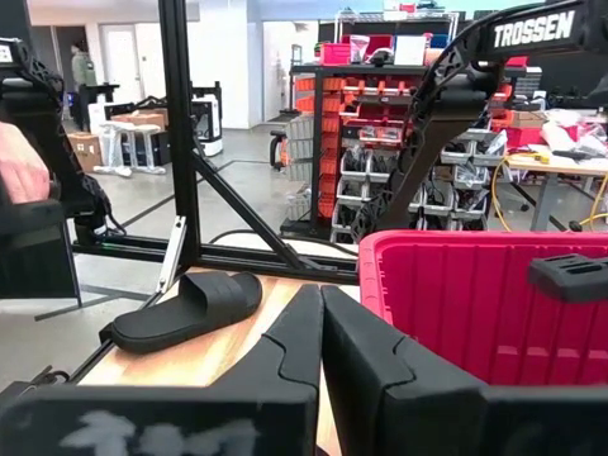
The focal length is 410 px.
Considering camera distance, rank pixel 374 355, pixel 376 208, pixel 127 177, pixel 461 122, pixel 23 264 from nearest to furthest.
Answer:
1. pixel 374 355
2. pixel 461 122
3. pixel 376 208
4. pixel 23 264
5. pixel 127 177

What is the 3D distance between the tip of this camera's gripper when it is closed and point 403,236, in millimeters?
356

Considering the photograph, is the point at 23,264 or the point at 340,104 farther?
the point at 340,104

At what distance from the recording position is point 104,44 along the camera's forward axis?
4804 mm

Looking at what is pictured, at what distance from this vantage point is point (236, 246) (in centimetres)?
85.7

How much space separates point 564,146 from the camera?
87.45 inches

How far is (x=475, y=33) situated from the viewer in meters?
0.448

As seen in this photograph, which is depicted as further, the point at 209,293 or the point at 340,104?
the point at 340,104

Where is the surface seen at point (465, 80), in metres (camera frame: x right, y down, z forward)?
(0.192, -0.176, 0.499)

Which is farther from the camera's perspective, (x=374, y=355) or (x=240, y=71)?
(x=240, y=71)

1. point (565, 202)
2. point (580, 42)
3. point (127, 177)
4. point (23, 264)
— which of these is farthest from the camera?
point (127, 177)

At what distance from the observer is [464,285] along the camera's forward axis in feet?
1.509

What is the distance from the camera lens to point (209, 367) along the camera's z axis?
542mm

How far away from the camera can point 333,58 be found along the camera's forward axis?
2.485 metres

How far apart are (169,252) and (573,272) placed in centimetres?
63.6

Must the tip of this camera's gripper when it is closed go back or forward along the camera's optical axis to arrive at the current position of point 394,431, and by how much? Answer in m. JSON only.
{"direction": "back", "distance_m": 0.054}

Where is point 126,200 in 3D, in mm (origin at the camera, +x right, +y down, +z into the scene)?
(-1675, -255, 3725)

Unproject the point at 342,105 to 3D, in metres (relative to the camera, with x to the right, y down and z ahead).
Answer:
(0.228, -0.735, 2.478)

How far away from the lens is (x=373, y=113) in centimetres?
243.5

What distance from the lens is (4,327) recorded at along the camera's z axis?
6.391ft

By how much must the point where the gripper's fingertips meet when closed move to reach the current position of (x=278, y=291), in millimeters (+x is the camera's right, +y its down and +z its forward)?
(-51, 95, 616)

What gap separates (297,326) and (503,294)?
1.469ft

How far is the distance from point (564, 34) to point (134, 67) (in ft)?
17.853

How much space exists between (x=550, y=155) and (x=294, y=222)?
1.582 metres

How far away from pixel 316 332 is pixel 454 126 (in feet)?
1.781

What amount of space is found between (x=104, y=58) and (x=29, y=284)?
3.788 meters

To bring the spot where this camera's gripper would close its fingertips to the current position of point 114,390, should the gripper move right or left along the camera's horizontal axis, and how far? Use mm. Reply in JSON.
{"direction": "left", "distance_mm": 19}
